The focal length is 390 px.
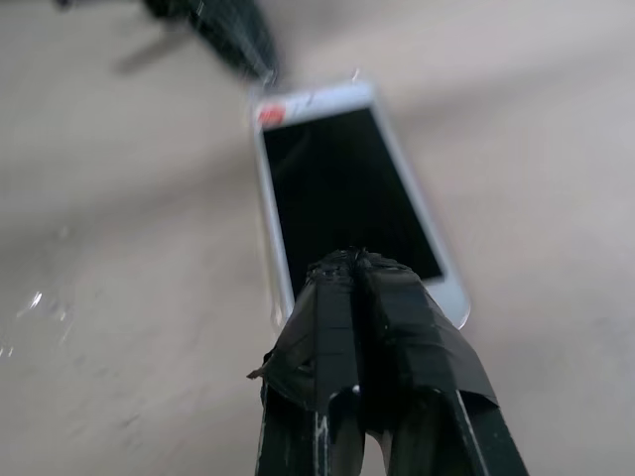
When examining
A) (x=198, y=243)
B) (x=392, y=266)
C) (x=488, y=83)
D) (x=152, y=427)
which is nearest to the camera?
(x=392, y=266)

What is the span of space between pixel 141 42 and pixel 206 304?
0.524 feet

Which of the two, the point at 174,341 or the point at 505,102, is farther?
the point at 505,102

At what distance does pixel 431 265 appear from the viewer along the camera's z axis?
5.61 inches

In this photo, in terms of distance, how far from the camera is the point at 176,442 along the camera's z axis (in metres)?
0.119

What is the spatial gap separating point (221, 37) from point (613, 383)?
208 millimetres

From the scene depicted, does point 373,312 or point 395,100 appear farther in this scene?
point 395,100

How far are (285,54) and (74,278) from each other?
14.5cm

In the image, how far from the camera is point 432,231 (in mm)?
149

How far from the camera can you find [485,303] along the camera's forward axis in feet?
0.444

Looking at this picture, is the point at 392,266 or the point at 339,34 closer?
the point at 392,266

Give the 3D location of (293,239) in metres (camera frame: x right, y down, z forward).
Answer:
(-0.007, 0.001, 0.148)

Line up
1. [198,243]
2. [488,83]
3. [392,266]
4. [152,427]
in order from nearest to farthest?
[392,266], [152,427], [198,243], [488,83]

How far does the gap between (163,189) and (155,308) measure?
0.173 feet

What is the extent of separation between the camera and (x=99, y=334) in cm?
13.7

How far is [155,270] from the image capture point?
148mm

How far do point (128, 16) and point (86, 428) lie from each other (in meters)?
0.217

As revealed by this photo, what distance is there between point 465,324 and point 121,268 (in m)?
0.127

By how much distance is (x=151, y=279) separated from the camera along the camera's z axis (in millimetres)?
146

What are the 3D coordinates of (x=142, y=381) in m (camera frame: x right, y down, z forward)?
(-0.056, 0.048, 0.129)

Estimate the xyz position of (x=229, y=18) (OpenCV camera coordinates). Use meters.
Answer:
(-0.039, -0.104, 0.185)

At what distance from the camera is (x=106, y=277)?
0.147 metres

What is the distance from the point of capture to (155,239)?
0.506ft
